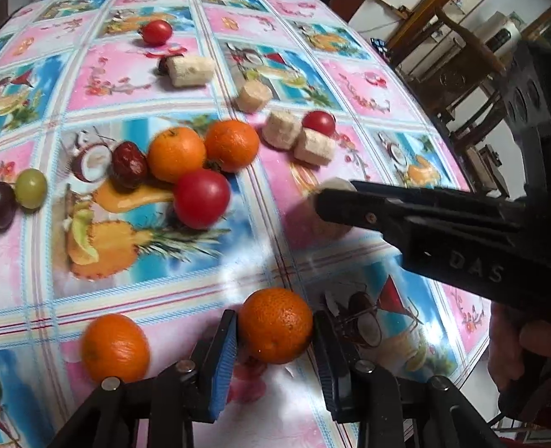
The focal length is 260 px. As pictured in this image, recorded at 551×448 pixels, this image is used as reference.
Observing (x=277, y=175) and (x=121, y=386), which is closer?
(x=121, y=386)

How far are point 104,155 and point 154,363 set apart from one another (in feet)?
0.436

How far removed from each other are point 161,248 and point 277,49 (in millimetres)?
293

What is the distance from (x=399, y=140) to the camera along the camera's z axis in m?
0.289

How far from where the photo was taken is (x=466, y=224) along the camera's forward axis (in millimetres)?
84

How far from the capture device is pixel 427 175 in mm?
280

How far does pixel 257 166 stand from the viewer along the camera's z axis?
183mm

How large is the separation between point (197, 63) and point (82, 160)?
0.117 meters

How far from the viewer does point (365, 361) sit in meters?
0.074

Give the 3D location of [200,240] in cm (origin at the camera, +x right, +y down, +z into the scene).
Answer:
(-4.3, 0.9, 14.4)

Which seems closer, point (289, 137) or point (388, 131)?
point (289, 137)

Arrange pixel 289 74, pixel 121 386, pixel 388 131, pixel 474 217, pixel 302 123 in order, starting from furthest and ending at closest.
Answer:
pixel 388 131 > pixel 289 74 > pixel 302 123 > pixel 474 217 > pixel 121 386

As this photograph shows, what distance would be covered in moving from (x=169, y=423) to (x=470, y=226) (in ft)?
0.384

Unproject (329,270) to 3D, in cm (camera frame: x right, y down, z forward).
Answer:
(3.6, 3.1, 16.9)

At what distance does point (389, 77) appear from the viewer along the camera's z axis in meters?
0.357

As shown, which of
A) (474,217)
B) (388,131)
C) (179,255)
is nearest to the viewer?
(474,217)

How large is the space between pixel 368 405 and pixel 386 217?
0.246ft

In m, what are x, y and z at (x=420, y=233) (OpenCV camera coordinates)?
(0.049, 0.002, 0.077)

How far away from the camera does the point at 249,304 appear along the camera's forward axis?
10.6cm

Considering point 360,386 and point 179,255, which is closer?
point 360,386

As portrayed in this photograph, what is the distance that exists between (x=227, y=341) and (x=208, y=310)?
0.041 m

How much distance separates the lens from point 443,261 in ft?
0.233

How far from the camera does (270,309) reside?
10.2 cm
